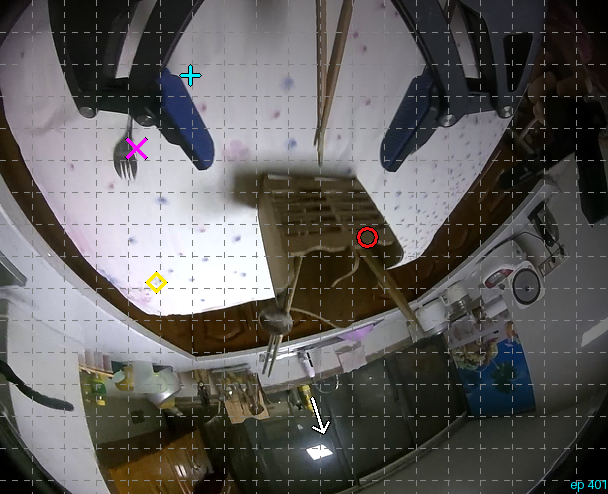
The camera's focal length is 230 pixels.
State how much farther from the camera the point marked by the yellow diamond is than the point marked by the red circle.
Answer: 13.1 cm
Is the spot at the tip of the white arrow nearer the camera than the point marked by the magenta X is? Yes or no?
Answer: no
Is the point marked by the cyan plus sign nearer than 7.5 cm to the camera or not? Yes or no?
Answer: no
